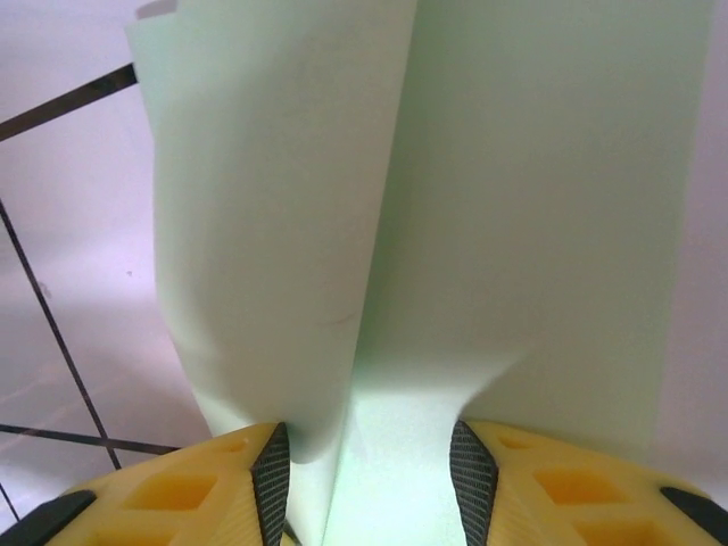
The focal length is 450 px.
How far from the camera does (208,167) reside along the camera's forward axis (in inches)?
3.63

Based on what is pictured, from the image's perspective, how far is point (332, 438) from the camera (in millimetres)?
106

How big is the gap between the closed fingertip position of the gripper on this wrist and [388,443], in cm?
0.9

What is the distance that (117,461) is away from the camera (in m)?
0.154

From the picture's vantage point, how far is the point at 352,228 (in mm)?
85

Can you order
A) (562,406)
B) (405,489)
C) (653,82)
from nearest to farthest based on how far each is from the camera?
(653,82), (562,406), (405,489)

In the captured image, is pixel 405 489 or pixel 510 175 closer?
pixel 510 175

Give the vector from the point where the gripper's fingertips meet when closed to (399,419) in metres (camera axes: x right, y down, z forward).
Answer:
(0.006, -0.004, 0.004)

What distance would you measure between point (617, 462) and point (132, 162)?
11.3cm

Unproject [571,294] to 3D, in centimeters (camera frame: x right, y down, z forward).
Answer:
(3.4, 0.3, 7.3)

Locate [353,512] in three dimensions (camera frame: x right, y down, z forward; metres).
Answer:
(-0.003, 0.059, 0.113)

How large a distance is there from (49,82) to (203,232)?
0.173 feet

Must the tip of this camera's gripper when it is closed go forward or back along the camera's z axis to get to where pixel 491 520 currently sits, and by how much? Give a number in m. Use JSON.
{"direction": "back", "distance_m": 0.019}

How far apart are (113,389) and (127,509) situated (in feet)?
0.294

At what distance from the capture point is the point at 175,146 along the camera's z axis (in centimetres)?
9.4

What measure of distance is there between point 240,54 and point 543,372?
3.11 inches

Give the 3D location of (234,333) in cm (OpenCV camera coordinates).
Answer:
(-3.0, 1.3, 10.6)

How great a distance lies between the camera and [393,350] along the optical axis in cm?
9.1

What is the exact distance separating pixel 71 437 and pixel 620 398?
0.177 metres

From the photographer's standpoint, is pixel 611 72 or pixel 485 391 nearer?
pixel 611 72

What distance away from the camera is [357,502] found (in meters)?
0.111

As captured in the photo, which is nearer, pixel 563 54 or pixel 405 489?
pixel 563 54

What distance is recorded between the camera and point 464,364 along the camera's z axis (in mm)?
86

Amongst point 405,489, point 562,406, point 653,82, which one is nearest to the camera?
point 653,82

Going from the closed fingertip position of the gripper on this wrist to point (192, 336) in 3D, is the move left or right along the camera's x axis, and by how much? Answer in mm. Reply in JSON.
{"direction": "left", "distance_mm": 45}

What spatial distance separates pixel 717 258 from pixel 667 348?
1.6 centimetres

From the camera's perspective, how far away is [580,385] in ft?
0.256
